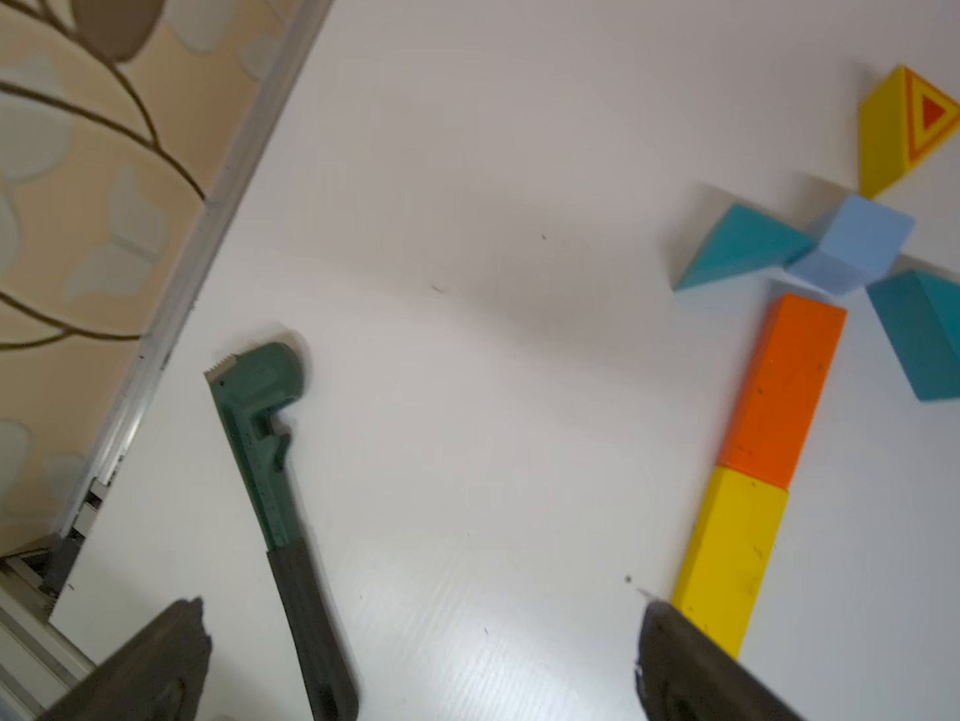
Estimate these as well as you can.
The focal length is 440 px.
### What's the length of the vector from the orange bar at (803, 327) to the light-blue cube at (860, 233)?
1.8 in

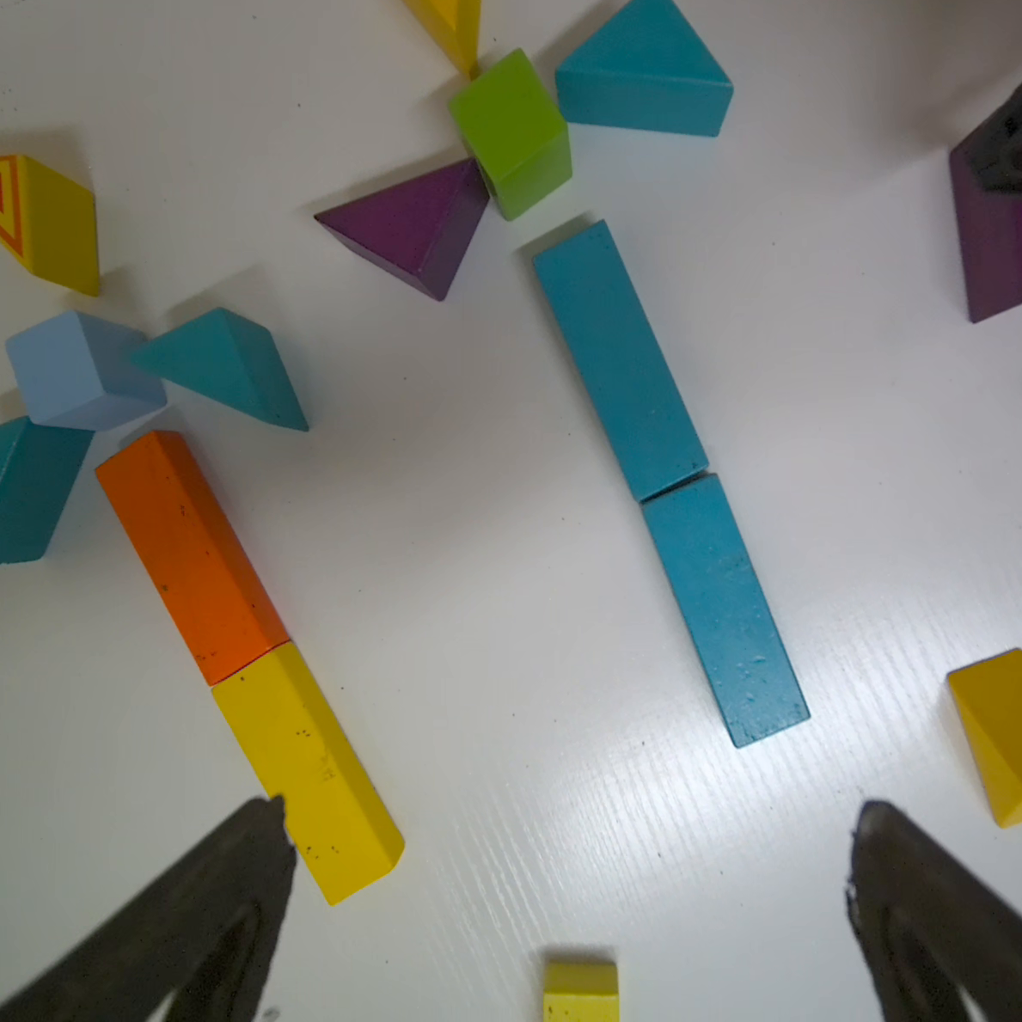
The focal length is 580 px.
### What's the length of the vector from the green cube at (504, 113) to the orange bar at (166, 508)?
7.1 in

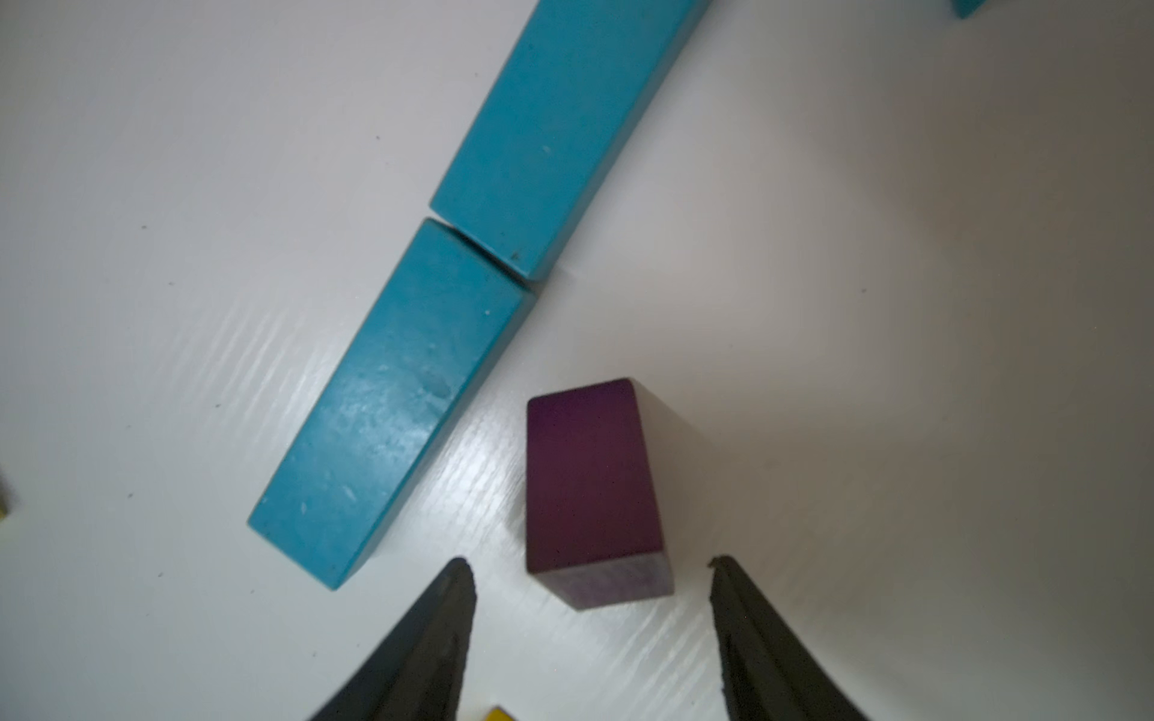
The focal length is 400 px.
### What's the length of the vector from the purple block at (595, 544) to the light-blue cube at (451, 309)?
2.4 in

